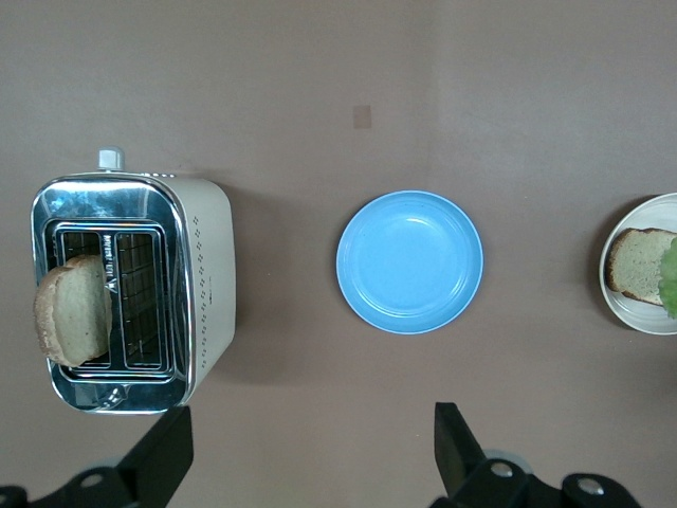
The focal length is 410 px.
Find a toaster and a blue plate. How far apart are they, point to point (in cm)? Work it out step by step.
Toaster: at (159, 228), depth ~ 38.9 cm
Blue plate: at (409, 259), depth ~ 57.4 cm
Difference across the image ~ 27.1 cm
Depth difference = 57.4 - 38.9 = 18.5 cm
Straight-line distance = sqrt(difference across the image**2 + depth difference**2) = sqrt(27.1**2 + 18.5**2) = 32.8 cm
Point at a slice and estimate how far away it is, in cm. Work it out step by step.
Pixel: (71, 307)
Edge pixels: (64, 265), (83, 362)
Size in pixels = sqrt((83 - 64)**2 + (362 - 265)**2) = 99 px
Actual size ~ 9.7 cm
Depth = focal length * actual size / size in pixels = 410 * 9.7 / 99 = 40.2 cm
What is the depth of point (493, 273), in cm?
58.1
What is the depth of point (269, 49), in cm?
53.1
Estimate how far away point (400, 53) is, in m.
0.531
